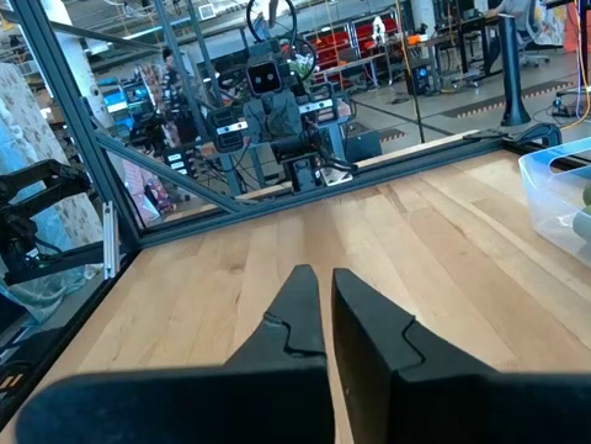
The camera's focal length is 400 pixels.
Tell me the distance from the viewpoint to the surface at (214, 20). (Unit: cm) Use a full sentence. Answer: The distance from the camera to the surface at (214, 20) is 389.0 cm.
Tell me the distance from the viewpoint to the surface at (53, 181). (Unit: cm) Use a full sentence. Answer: The distance from the camera to the surface at (53, 181) is 87.2 cm.
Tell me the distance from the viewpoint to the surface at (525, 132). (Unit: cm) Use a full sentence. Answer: The distance from the camera to the surface at (525, 132) is 68.0 cm.
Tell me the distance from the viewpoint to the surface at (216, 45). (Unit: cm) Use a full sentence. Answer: The distance from the camera to the surface at (216, 45) is 389.3 cm.
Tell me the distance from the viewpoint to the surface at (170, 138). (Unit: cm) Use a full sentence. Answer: The distance from the camera to the surface at (170, 138) is 232.8 cm.
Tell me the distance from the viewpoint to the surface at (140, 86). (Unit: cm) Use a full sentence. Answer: The distance from the camera to the surface at (140, 86) is 424.6 cm.
